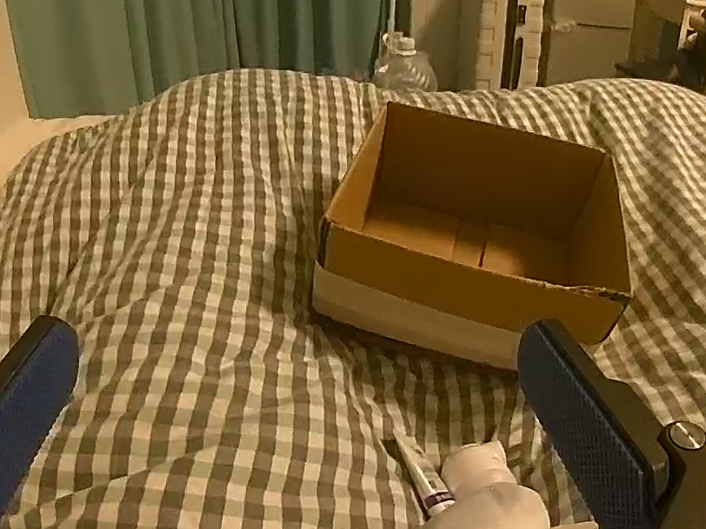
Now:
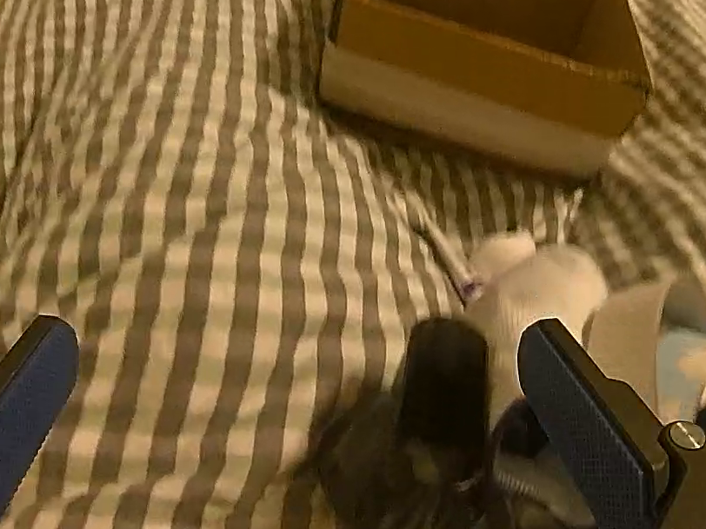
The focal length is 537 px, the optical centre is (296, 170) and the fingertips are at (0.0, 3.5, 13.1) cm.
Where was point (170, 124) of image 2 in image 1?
[162, 350]
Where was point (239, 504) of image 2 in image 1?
out of view
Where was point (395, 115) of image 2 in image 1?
[381, 328]
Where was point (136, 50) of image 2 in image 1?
[140, 262]
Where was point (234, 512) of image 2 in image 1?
out of view
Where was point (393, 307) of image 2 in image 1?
[347, 528]
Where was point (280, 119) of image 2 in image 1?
[266, 343]
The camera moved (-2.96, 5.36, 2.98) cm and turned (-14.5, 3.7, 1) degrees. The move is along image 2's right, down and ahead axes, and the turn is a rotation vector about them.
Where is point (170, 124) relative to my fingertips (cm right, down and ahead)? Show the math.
Match in image 1: (162, 350)
Lens distortion: too large to triangulate
Depth ≈ 26.9 cm
Right of the camera = (x − centre x) × depth ÷ focal length = (170 − 296) × 26.9 ÷ 537 = -6.3 cm
Down from the camera = (y − centre y) × depth ÷ focal length = (124 − 170) × 26.9 ÷ 537 = -2.3 cm
Offset = (right, down, depth) − fingertips = (-6.3, -2.3, 26.9) − (0.0, 3.5, 13.1) = (-6.3, -5.8, 13.8) cm
Between the fingers? no
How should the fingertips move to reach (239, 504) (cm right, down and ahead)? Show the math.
Match in image 1: out of view, so can't triangulate
Depth ≈ 14.5 cm
Right of the camera ≈ -1.8 cm
Down from the camera ≈ 10.5 cm
Offset = (right, down, depth) − fingertips = (-1.8, 10.5, 14.5) − (0.0, 3.5, 13.1) = (-1.8, 7.0, 1.4) cm
Between the fingers? no
